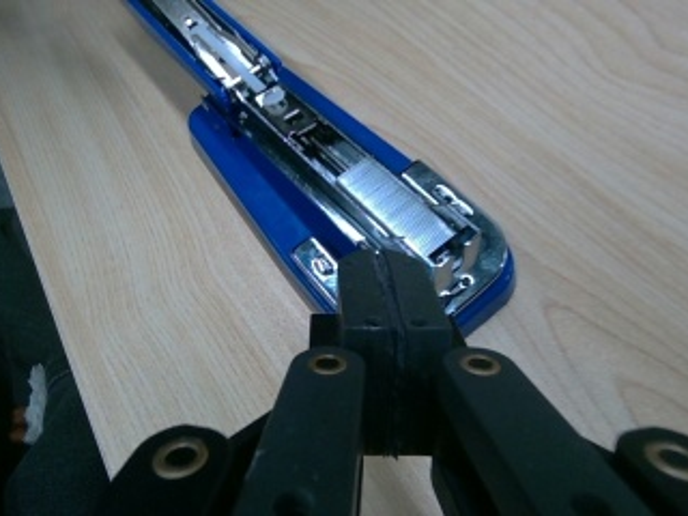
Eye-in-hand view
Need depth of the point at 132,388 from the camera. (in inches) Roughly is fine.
roughly 6 in
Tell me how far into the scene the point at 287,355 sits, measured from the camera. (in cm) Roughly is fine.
roughly 14 cm
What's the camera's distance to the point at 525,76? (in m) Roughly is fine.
roughly 0.19 m
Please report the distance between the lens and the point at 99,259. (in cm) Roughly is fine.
roughly 17 cm
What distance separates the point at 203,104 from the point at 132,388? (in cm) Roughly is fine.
roughly 11 cm
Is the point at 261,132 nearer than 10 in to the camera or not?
yes
